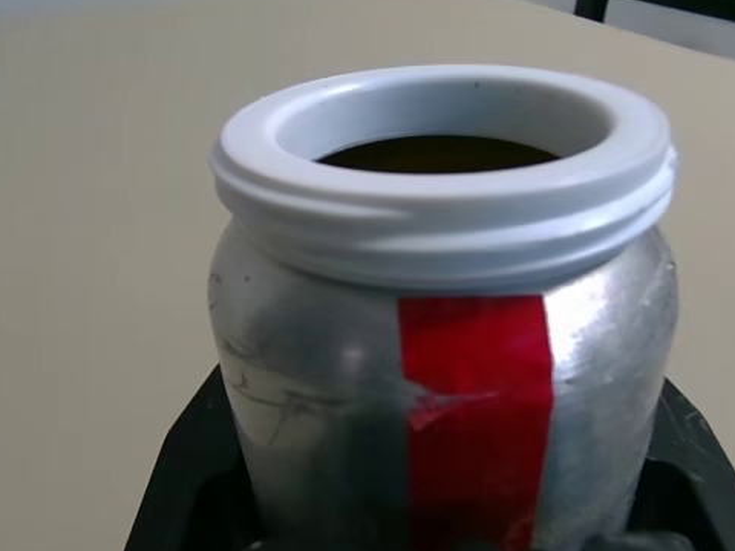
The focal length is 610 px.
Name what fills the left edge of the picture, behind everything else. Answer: A plain beige surface
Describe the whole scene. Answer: A scuffed silver container with a white ridged rim and a vertical red strip stands in the middle of the view, with its top uncovered. Black parts show on both sides of it near the bottom, and a plain beige surface lies behind.
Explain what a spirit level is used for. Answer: A spirit level is used to check whether a surface is perfectly horizontal or vertical.
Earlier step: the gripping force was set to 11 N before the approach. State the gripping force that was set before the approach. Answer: The gripping force was set to 11 N.
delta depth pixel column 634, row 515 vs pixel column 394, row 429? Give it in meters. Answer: 0.020 meters
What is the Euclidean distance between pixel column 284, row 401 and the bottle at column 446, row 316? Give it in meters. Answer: 0.021 meters
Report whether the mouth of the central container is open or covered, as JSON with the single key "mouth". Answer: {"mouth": "open"}
